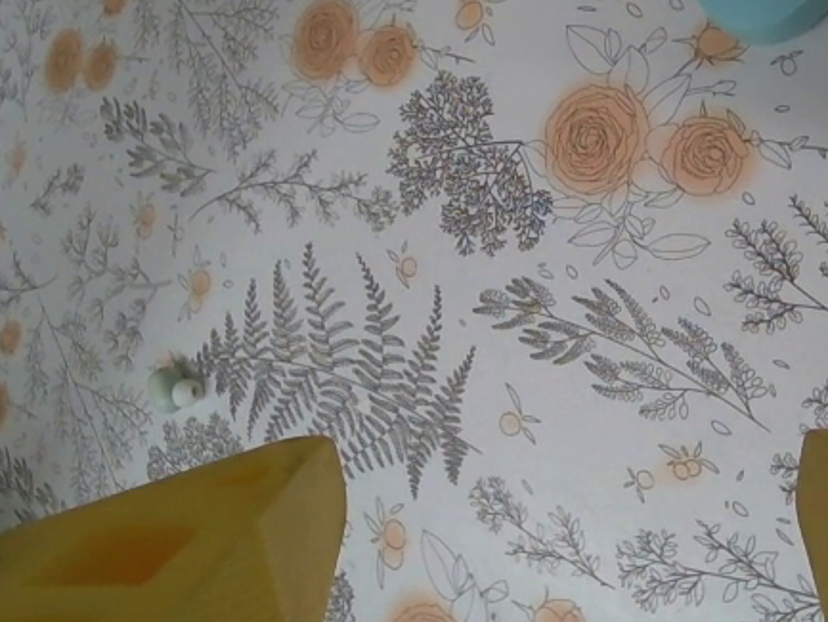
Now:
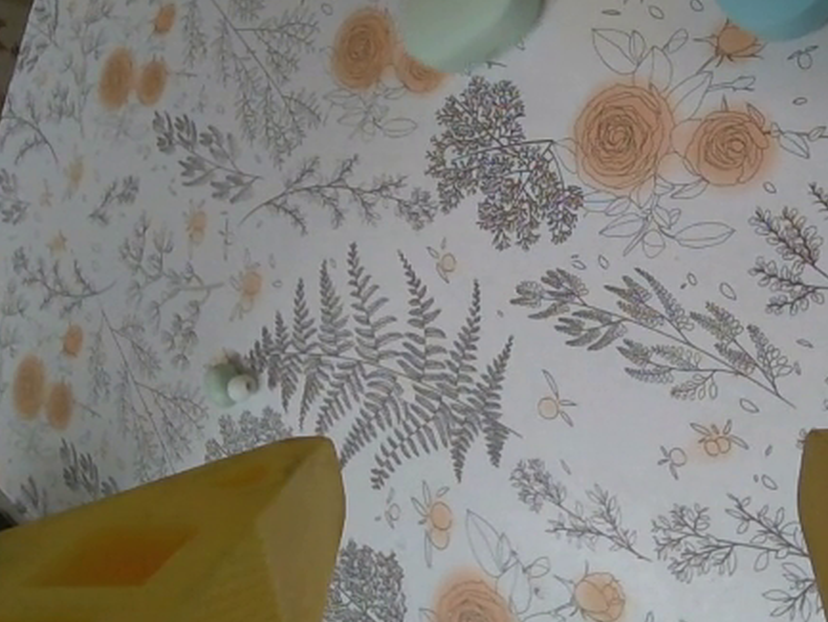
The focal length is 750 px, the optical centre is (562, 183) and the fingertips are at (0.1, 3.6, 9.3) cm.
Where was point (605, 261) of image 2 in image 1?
[573, 270]
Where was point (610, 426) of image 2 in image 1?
[575, 445]
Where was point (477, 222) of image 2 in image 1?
[440, 226]
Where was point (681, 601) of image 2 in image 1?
out of view
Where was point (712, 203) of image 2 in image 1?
[687, 213]
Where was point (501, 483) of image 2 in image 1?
[459, 501]
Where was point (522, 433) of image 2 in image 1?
[483, 449]
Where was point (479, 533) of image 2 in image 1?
[434, 553]
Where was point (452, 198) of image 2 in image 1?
[414, 198]
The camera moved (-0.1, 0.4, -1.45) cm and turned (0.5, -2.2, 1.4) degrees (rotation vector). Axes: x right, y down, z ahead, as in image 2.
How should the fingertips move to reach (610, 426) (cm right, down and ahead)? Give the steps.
Same point in image 1: (575, 445)
Lens distortion: small
Without the rotation = (575, 445) rotated by (-0.5, 2.2, -1.4) degrees = (610, 452)
Shift in y = 452 - 426 = 26 px
Pixels from centre = 452 - 183 = 269 px
Depth = (focal length × move down - pixels from centre × move ahead) / shift = (750 × 0.4 - 269 × (-1.45)) / 26 = (300 - (-390.05)) / 26 = 690.05 / 26 = 26.5 cm
Right of the camera = (x - centre x) × depth / focal length = (610 - 562) × 26.5 / 750 = 1.7 cm
Down from the camera = (y - centre y) × depth / focal length = (426 - 183) × 26.5 / 750 = 8.6 cm
From the fingertips = (right, down, depth) - fingertips = (1.7, 8.6, 26.5) - (0.1, 3.6, 9.3) = (1.6, 5.0, 17.2) cm
If I closed now, would that point be between the fingertips? no
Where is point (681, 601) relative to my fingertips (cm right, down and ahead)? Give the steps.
Same point in image 1: out of view, so can't triangulate
Depth ≈ 24.1 cm
Right of the camera ≈ 3.9 cm
Down from the camera ≈ 13.6 cm
From the fingertips = (right, down, depth) - fingertips = (3.9, 13.6, 24.1) - (0.1, 3.6, 9.3) = (3.8, 10.0, 14.8) cm
If I closed now, would that point be between the fingertips? no
